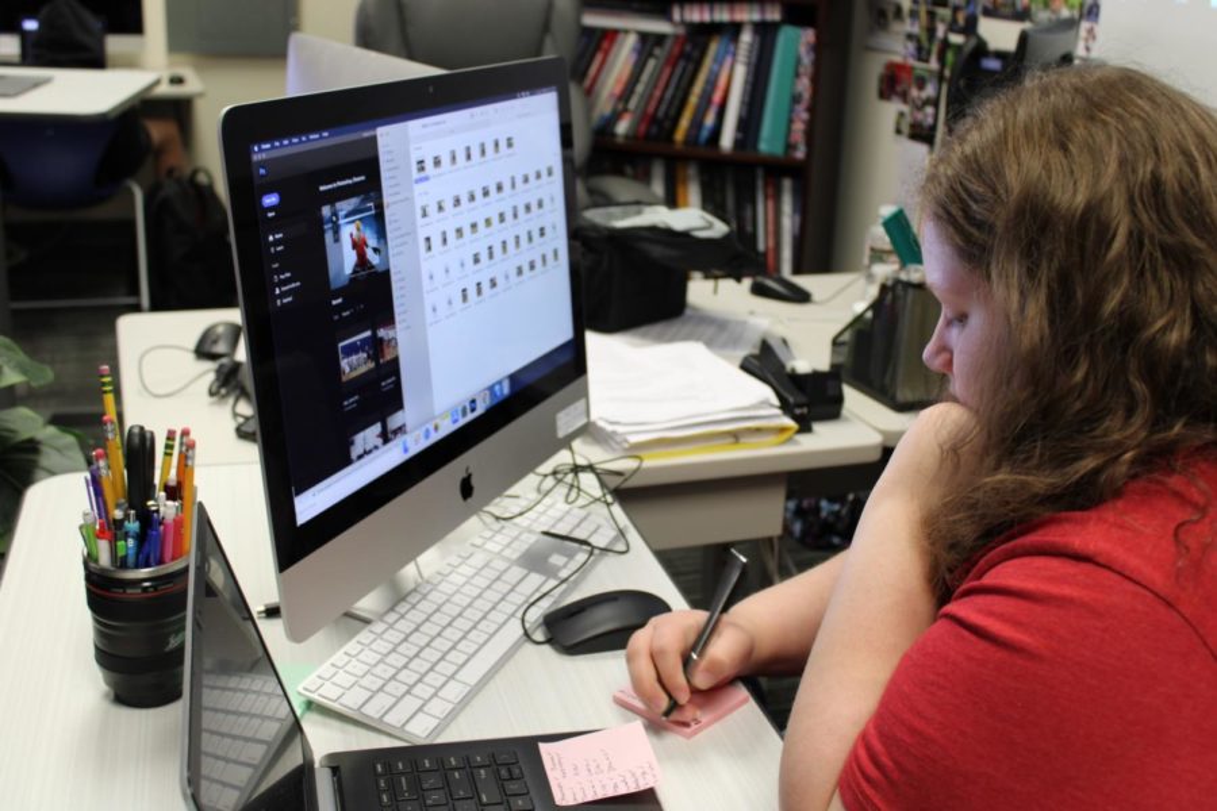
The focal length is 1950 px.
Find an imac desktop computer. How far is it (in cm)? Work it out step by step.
Location: (403, 314)
Edges: (334, 618), (440, 75)
Size in the image = √((440 - 334)² + (618 - 75)²) = 553 px
Actual size ≈ 43.2 cm
Distance = focal length · actual size / size in the image = 1950 · 43.2 / 553 = 152.3 cm
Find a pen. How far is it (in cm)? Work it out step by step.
Location: (713, 615)
Edges: (665, 717), (740, 554)
Size in the image = √((740 - 665)² + (717 - 554)²) = 179 px
Actual size ≈ 14.0 cm
Distance = focal length · actual size / size in the image = 1950 · 14.0 / 179 = 152.5 cm
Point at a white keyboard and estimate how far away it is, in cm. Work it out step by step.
Location: (457, 625)
Edges: (346, 714), (601, 514)
Size in the image = √((601 - 346)² + (714 - 514)²) = 324 px
Actual size ≈ 26.1 cm
Distance = focal length · actual size / size in the image = 1950 · 26.1 / 324 = 157.1 cm
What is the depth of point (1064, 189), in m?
1.241
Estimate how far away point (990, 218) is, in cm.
127.9
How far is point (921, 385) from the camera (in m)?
2.116
